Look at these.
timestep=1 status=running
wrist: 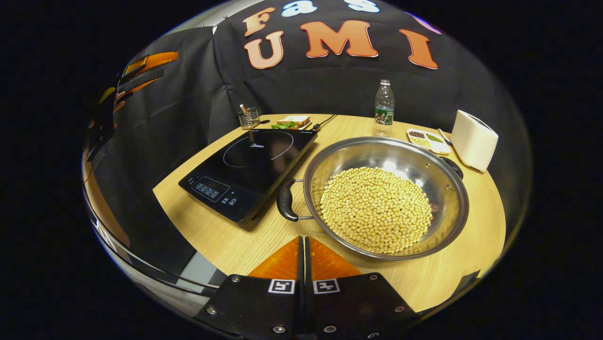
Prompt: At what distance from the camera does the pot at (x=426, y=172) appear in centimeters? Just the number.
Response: 23.1

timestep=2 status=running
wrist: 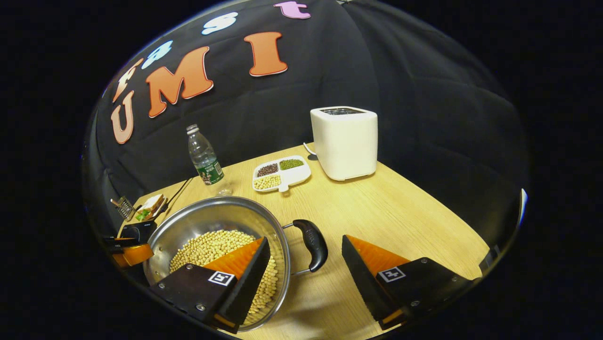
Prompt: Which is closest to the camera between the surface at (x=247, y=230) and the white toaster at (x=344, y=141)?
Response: surface at (x=247, y=230)

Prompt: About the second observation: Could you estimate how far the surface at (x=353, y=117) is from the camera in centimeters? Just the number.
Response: 25.0

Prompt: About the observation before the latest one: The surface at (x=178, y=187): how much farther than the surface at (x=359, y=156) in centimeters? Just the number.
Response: 7.6

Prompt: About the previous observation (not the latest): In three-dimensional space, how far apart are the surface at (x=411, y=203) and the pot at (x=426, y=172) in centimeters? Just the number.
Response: 9.0

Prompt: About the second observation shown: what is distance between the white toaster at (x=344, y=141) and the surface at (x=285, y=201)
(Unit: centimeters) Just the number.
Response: 18.2

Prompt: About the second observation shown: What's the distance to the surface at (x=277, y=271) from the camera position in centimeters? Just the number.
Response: 15.8

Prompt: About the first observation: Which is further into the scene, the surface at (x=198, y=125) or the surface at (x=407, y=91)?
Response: surface at (x=198, y=125)

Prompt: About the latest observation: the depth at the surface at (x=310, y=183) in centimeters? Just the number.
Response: 35.2

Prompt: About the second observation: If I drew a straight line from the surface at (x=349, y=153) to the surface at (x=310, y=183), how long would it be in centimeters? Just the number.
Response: 12.3

